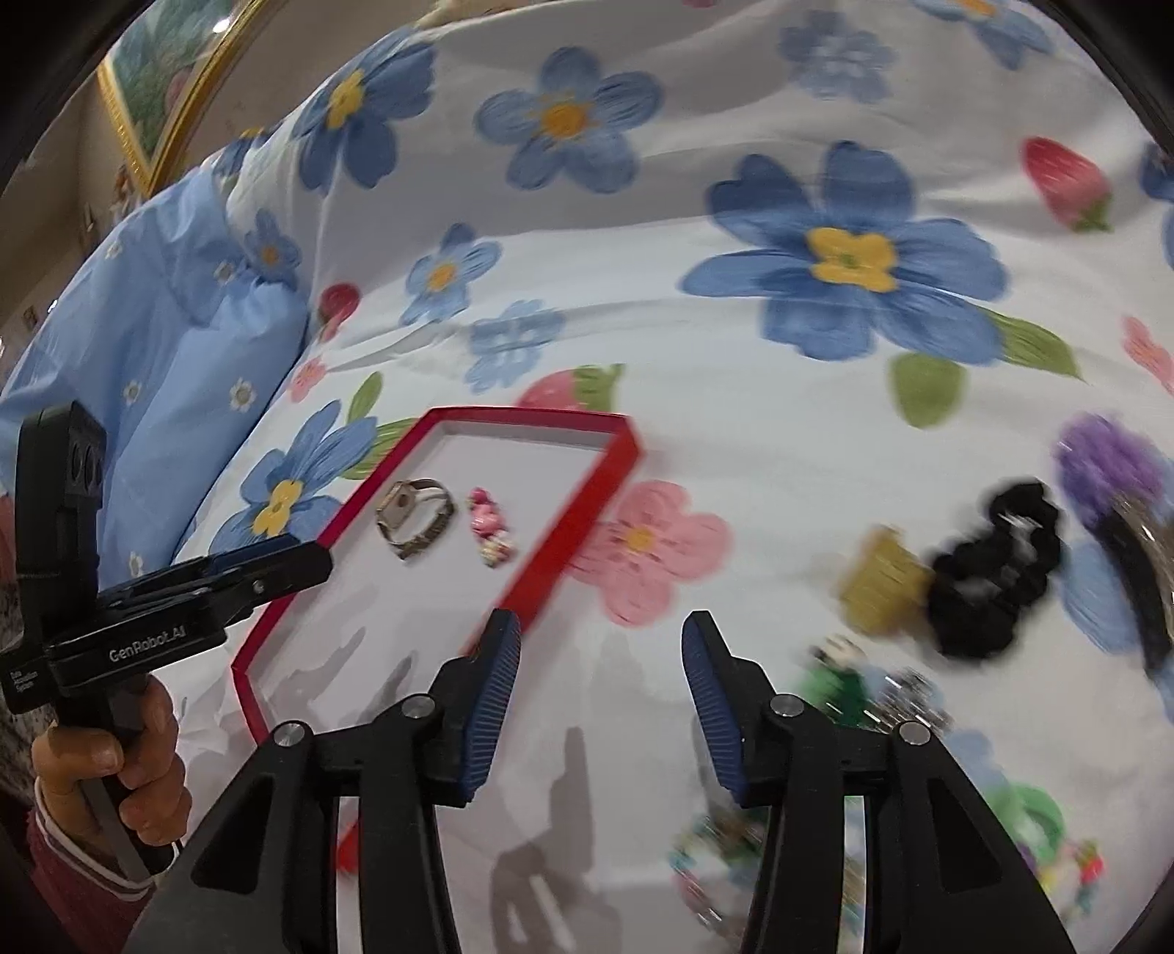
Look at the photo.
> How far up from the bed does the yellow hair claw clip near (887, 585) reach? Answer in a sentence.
Its top is 3.3 centimetres up.
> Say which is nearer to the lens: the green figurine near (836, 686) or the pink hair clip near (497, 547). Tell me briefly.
the green figurine
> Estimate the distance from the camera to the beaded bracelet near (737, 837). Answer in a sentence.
It's about 12.4 centimetres away.
